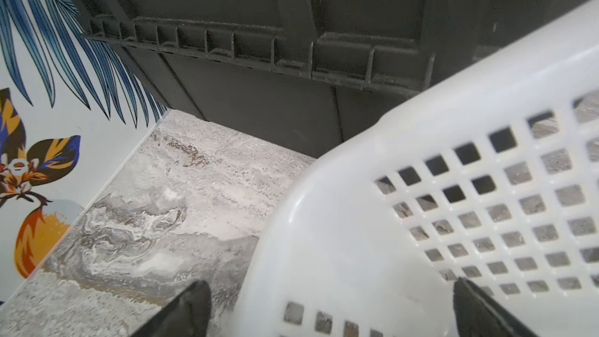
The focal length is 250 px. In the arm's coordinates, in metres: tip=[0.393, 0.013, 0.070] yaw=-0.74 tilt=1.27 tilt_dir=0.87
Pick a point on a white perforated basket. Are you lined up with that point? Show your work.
White perforated basket: at (560, 217)
Spot straight below the gripper: (339, 312)
Error right in the picture ≈ 0.087 m
Error up in the picture ≈ 0.019 m
Picture right, in the arm's axes = (cos(yaw), sin(yaw)) = (cos(-0.74), sin(-0.74)) = (0.738, -0.674)
Picture up, in the arm's axes = (-sin(yaw), cos(yaw)) = (0.674, 0.738)
Move = error right × picture right + error up × picture up = 0.087 × (0.738, -0.674) + 0.019 × (0.674, 0.738) = (0.077, -0.045) m
Target = tip + move = (0.393, 0.013) + (0.077, -0.045) = (0.470, -0.032) m
Length of the move = √(0.077² + (-0.045)²) = 0.089 m
Lined up (within 0.02 m)? 0.089 ≥ 0.02, so no
